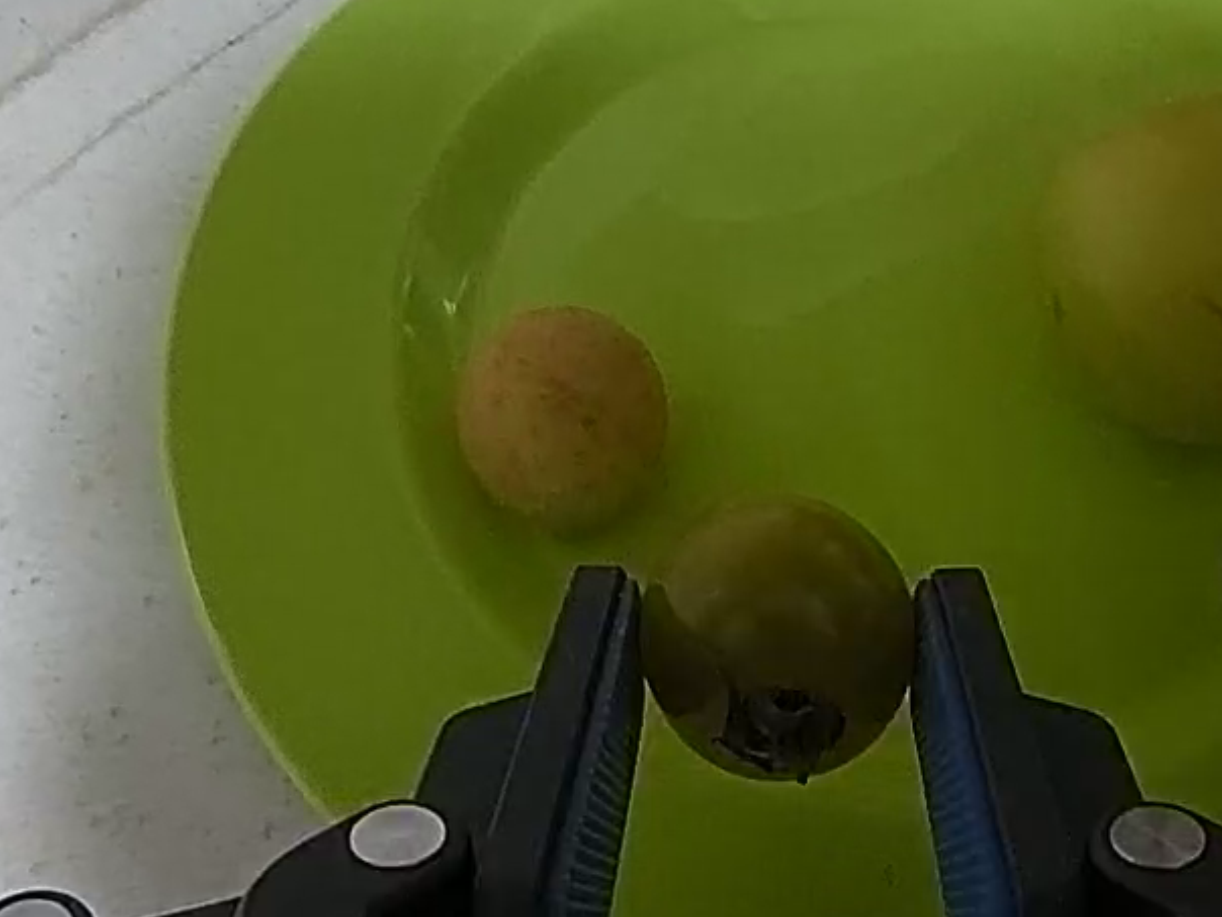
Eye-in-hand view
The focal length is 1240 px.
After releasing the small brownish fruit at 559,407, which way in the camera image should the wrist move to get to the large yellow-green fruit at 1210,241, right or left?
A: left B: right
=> B
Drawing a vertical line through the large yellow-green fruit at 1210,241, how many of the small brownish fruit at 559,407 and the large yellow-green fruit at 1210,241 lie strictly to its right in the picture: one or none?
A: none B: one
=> A
